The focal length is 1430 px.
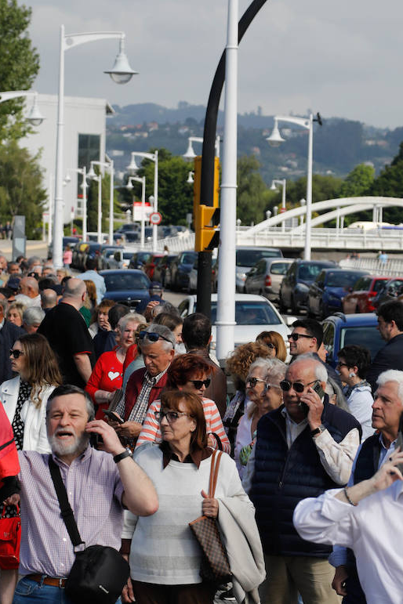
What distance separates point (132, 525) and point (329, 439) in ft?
3.59

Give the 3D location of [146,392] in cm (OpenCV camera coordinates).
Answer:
(-33, 53, 848)

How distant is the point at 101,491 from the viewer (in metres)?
5.57

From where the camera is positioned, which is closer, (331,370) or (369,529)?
(369,529)

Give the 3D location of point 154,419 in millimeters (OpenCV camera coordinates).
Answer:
(-248, 625, 7614)

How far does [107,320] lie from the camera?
1364 centimetres

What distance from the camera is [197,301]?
17.0 metres

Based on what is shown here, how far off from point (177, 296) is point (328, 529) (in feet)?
170

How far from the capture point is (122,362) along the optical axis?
36.2 feet

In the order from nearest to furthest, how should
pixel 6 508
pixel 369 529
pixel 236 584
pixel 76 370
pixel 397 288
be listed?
pixel 369 529, pixel 236 584, pixel 6 508, pixel 76 370, pixel 397 288

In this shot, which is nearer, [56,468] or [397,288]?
[56,468]

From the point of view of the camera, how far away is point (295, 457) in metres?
6.68

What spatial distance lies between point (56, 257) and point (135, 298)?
21.2 ft

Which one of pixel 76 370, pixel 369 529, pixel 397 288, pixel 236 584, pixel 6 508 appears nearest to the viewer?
pixel 369 529

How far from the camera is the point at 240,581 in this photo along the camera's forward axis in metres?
6.44

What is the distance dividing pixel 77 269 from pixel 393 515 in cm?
3664

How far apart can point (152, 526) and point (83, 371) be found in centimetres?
555

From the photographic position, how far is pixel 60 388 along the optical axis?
5.72 m

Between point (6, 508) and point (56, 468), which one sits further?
point (6, 508)

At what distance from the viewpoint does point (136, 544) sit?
662 cm

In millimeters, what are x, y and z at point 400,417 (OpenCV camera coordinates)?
(711, 415, 5118)

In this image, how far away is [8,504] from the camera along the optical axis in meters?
8.14

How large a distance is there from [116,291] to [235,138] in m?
17.1
